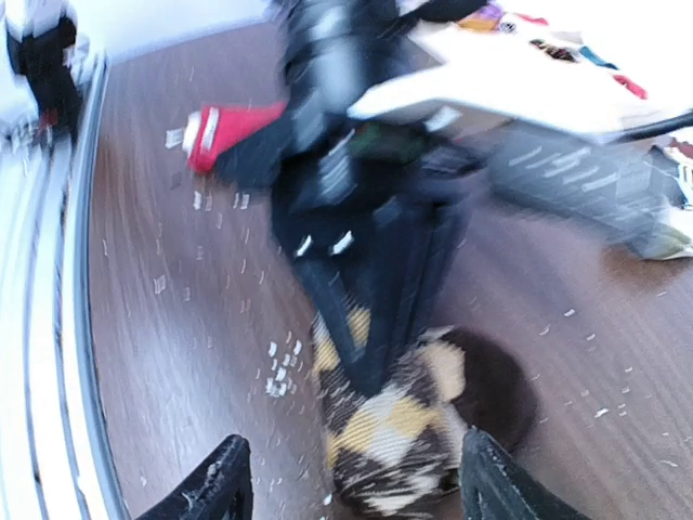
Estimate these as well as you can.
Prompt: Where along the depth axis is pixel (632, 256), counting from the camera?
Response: 9.2in, roughly.

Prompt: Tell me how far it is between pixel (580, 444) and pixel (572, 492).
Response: It's about 1.1in.

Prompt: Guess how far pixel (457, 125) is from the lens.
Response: Maybe 4.1in.

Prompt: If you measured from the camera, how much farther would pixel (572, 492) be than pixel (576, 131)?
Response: That's about 2.5in.

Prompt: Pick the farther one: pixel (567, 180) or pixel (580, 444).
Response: pixel (580, 444)

